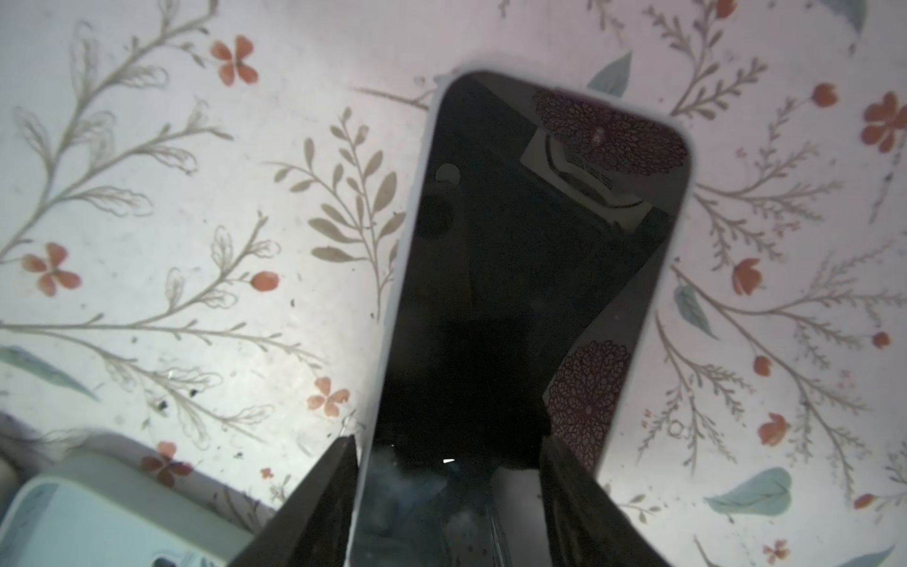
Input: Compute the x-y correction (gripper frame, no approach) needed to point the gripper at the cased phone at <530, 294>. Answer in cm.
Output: right: 2.6, then up: 3.8
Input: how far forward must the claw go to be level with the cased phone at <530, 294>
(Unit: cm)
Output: 2.5
